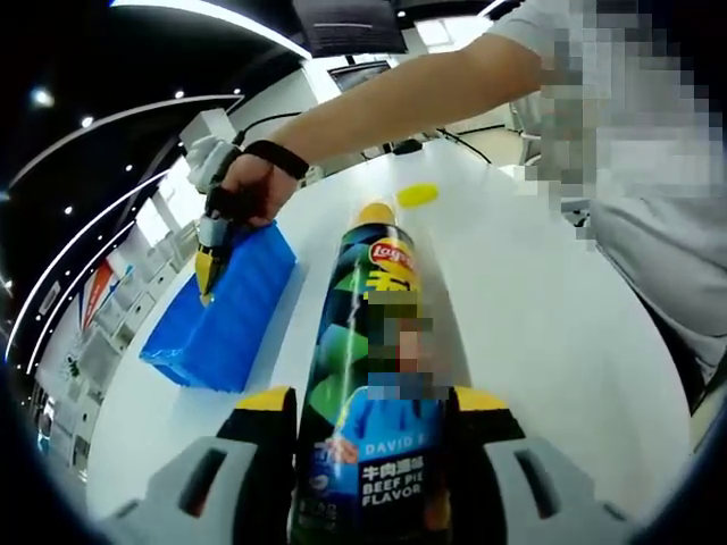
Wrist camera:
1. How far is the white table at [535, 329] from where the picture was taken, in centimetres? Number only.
13.3
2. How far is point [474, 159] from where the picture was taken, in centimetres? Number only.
42.0
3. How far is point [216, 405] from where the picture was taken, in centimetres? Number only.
18.3
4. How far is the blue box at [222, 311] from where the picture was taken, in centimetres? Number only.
19.1
